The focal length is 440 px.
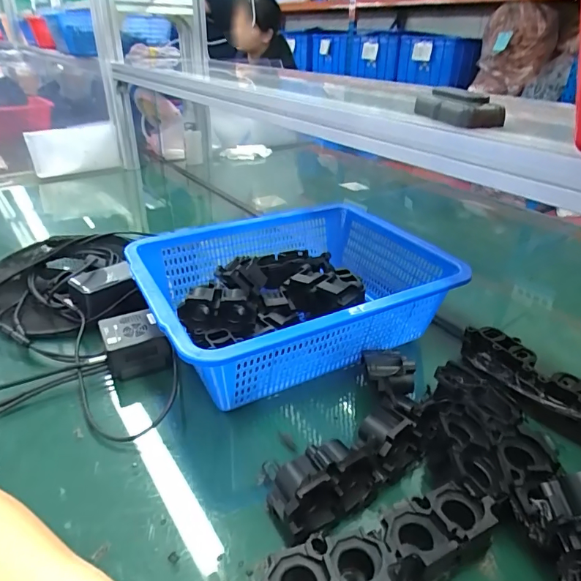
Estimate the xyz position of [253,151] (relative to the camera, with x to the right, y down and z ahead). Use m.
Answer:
(-0.140, -0.526, 1.654)

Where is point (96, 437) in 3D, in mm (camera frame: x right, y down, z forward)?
(-214, 162, 480)

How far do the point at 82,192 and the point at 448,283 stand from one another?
1.377m

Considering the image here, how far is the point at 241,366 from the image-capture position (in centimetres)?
46.2

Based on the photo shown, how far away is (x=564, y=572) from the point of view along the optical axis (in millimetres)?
336

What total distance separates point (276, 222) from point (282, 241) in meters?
0.035

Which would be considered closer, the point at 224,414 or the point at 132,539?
the point at 132,539

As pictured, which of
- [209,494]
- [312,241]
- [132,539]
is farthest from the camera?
[312,241]

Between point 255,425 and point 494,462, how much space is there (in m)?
0.260

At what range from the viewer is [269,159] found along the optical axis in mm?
1676

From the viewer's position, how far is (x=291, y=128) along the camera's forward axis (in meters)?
1.714

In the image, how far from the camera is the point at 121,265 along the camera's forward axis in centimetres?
70.4

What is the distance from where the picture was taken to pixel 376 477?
41.3cm

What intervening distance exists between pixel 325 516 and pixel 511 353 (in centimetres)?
31.0

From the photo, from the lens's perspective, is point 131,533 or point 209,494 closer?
point 131,533

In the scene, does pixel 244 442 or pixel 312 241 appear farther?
pixel 312 241

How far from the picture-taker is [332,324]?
47.0 centimetres

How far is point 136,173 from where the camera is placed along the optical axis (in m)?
1.582

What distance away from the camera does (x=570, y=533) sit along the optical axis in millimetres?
333

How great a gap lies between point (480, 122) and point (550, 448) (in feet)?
1.060

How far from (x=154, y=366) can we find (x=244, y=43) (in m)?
1.906

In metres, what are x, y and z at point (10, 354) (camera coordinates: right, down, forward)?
(-0.388, 0.089, 0.605)

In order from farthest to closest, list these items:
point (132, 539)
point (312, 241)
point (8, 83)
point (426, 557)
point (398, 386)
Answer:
point (8, 83) → point (312, 241) → point (398, 386) → point (132, 539) → point (426, 557)
